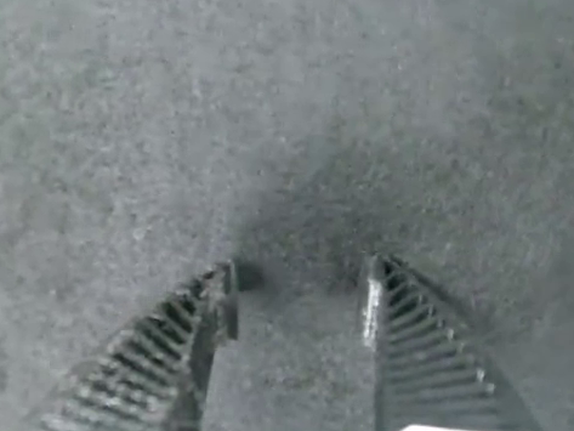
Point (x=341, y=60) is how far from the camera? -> 4.4 in
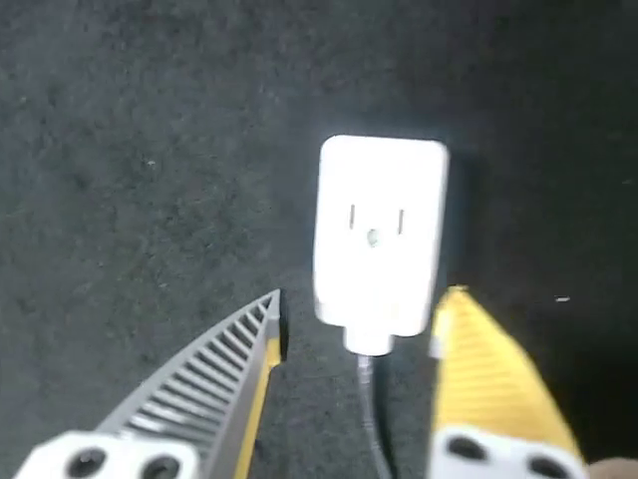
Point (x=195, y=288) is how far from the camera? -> 6.0 in
